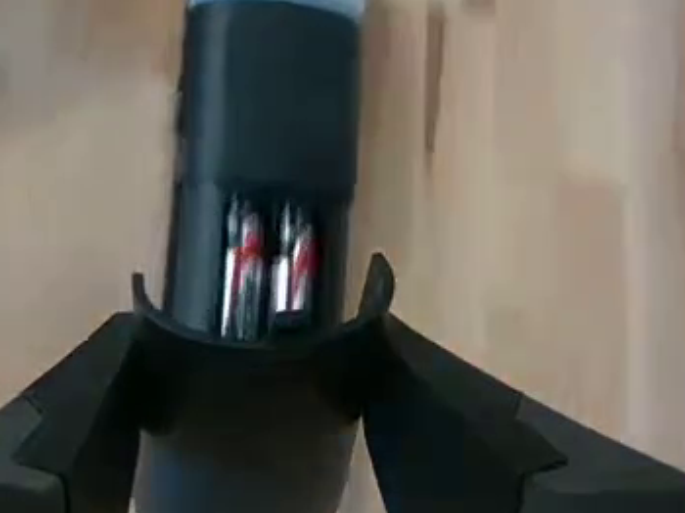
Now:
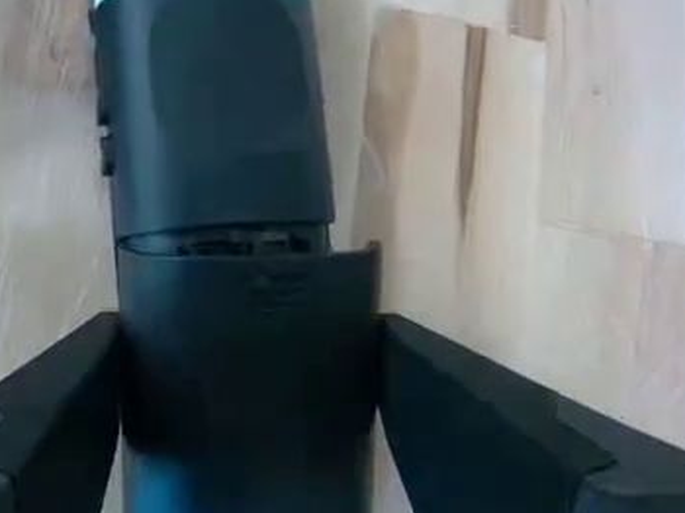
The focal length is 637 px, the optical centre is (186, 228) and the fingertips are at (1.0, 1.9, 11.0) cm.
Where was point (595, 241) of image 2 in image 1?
[540, 178]
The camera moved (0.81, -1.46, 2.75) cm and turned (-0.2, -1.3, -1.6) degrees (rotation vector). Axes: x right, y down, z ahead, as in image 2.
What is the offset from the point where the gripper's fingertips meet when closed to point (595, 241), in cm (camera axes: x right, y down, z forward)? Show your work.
In image 1: (540, 178)
Lens distortion: small
With the camera's turn undone = (540, 178) rotated by (0.2, 1.3, 1.6) degrees = (561, 185)
Shift in y = 185 - 241 = -56 px
Pixels from centre = 185 - 228 = -43 px
Depth = (focal length * move down - pixels from centre * move ahead) / shift = (637 * (-1.46) - (-43) * 2.75) / (-56) = (-930.02 - (-118.25)) / (-56) = -811.77 / (-56) = 14.5 cm
Right of the camera = (x - centre x) * depth / focal length = (595 - 186) * 14.5 / 637 = 9.3 cm
Down from the camera = (y - centre y) * depth / focal length = (241 - 228) * 14.5 / 637 = 0.3 cm
From the fingertips = (right, down, depth) - fingertips = (9.3, 0.3, 14.5) - (1.0, 1.9, 11.0) = (8.3, -1.6, 3.5) cm
Between the fingers? no
